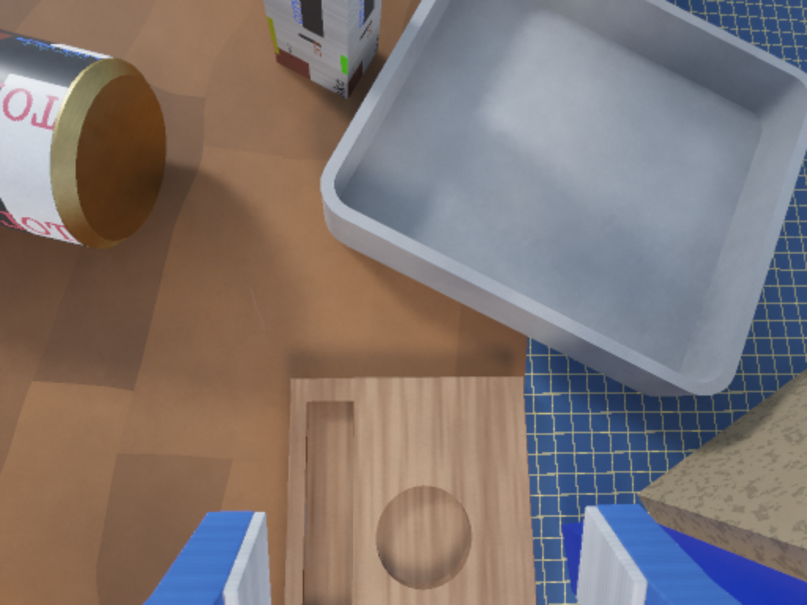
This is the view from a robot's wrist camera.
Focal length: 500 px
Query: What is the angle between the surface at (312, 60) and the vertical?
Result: 0 deg
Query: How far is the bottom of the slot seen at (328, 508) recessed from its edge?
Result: 0.006 m
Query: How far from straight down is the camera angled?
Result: 13 deg
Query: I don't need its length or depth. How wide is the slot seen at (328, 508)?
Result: 0.018 m
